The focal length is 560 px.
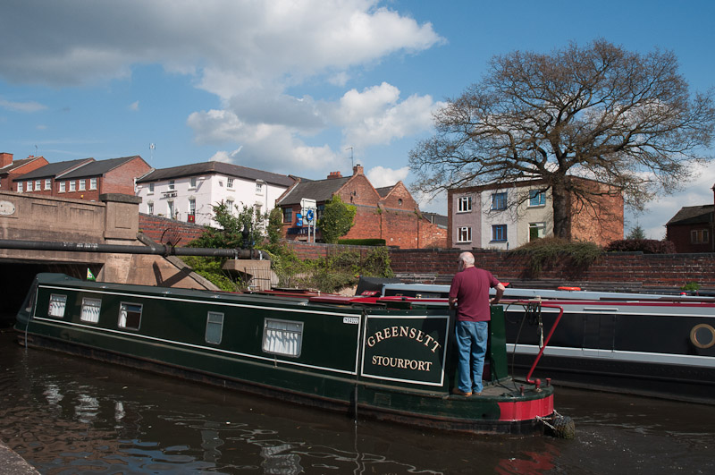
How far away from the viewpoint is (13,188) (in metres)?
62.9

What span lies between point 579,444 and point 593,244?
1597 cm

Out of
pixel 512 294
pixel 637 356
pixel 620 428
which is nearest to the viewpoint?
pixel 620 428

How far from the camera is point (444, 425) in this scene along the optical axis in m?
7.40

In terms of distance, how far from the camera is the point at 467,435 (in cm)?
730

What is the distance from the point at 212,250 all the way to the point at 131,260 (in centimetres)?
266

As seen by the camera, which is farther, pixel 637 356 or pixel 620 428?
pixel 637 356

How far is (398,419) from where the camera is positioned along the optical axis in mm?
7797

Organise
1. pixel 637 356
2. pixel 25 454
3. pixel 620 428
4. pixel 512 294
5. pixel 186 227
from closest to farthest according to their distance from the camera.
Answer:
pixel 25 454
pixel 620 428
pixel 637 356
pixel 512 294
pixel 186 227

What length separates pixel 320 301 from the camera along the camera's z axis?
938 centimetres

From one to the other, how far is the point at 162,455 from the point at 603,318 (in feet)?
26.4

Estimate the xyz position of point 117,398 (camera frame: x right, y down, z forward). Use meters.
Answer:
(-4.06, 2.72, 9.49)

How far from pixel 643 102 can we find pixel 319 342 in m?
22.6

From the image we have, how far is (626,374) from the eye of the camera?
33.3 feet

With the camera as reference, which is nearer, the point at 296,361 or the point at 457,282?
the point at 457,282

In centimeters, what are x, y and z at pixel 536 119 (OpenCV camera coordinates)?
(851, -560, 2666)

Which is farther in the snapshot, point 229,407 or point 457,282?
point 229,407

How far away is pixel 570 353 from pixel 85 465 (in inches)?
334

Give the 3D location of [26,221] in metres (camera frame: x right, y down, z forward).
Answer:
(-9.06, -0.44, 15.37)

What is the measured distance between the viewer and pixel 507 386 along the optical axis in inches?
304

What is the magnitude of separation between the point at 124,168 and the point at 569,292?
5150 cm

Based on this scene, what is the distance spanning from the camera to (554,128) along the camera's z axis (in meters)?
25.5

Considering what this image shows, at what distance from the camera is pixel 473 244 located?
45.2 meters
